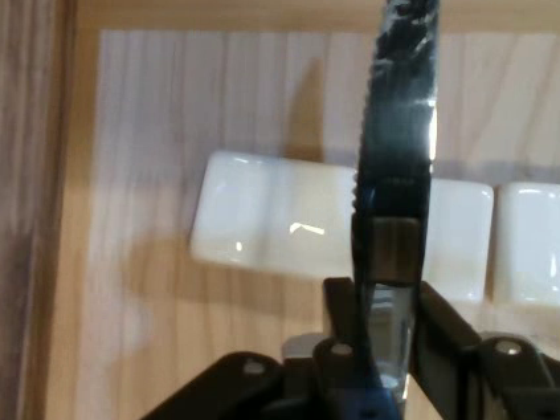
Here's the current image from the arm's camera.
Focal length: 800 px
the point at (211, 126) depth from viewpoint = 31.2 centimeters
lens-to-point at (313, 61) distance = 30.9 centimeters
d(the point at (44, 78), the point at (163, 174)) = 10.8 centimeters
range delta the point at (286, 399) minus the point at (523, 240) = -14.6 centimeters
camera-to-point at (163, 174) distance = 31.3 centimeters
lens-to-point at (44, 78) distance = 20.8 centimeters
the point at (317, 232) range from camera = 28.7 centimeters
